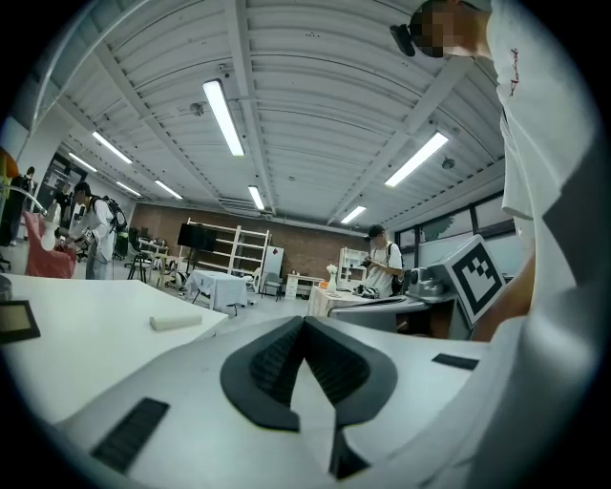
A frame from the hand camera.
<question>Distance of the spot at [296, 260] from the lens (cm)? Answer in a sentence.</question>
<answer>Along the camera's viewing axis, the spot at [296, 260] is 457.2 centimeters out.</answer>
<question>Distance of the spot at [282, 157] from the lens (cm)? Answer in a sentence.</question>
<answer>Along the camera's viewing axis, the spot at [282, 157] is 236.3 centimeters out.</answer>
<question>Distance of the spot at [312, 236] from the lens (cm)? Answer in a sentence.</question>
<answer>Along the camera's viewing axis, the spot at [312, 236] is 478.1 centimeters out.</answer>
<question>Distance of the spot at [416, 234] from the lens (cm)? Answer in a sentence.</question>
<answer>Along the camera's viewing axis, the spot at [416, 234] is 348.4 centimeters out.</answer>
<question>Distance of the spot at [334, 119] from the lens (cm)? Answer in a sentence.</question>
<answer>Along the camera's viewing axis, the spot at [334, 119] is 150.3 centimeters out.</answer>
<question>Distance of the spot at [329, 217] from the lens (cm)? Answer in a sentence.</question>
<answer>Along the camera's viewing axis, the spot at [329, 217] is 455.4 centimeters out.</answer>
